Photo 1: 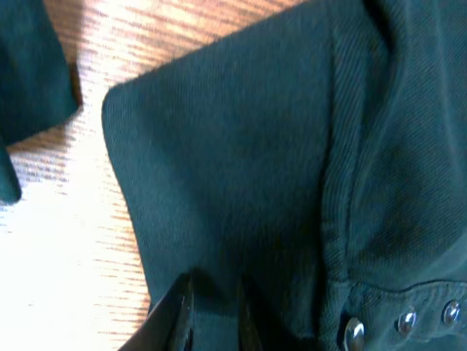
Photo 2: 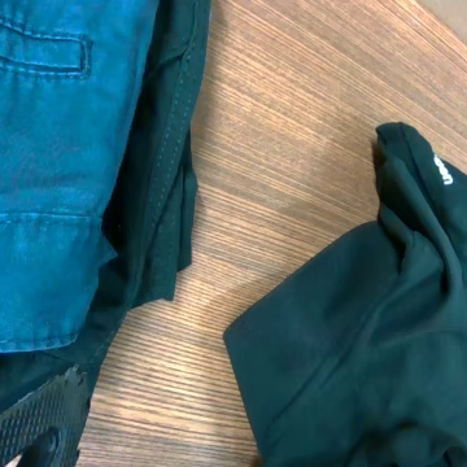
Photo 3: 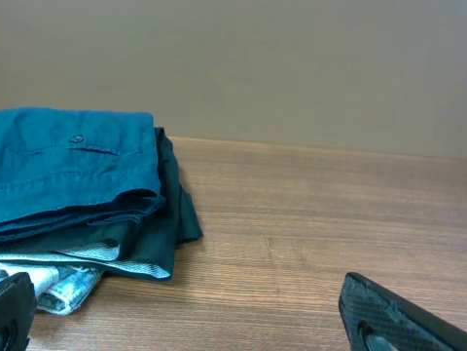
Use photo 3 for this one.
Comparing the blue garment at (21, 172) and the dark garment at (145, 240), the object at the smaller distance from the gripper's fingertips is the dark garment.
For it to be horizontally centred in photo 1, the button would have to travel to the left.
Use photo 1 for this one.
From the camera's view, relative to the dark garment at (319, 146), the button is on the right.
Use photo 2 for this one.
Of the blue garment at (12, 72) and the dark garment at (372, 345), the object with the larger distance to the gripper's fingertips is the dark garment.
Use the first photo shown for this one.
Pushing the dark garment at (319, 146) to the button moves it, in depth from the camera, farther
